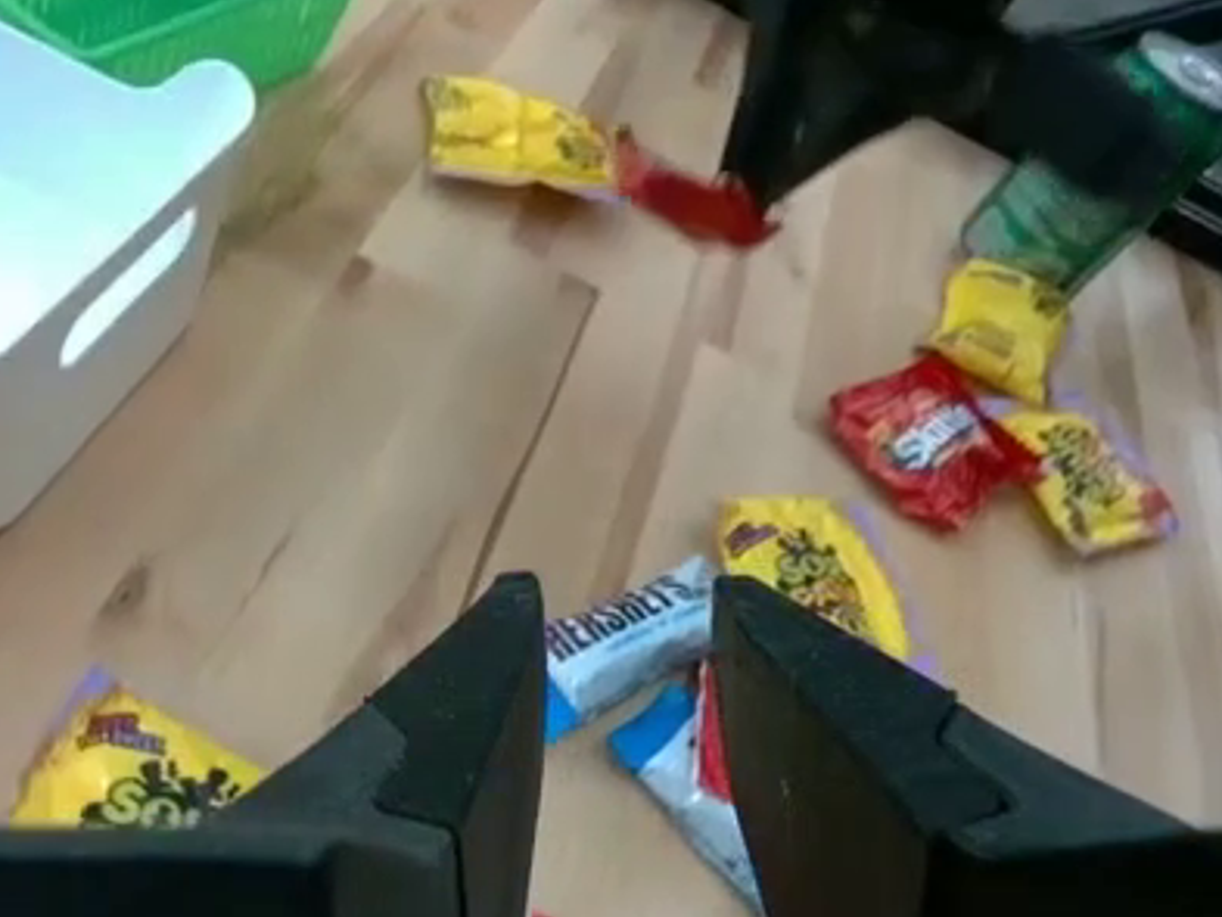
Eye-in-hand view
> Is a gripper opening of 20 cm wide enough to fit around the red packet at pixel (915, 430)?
yes
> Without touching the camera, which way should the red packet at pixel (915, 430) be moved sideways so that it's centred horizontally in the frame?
left
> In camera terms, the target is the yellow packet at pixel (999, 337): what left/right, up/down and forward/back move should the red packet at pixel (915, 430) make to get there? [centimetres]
5.7 right, 4.2 up and 5.2 forward
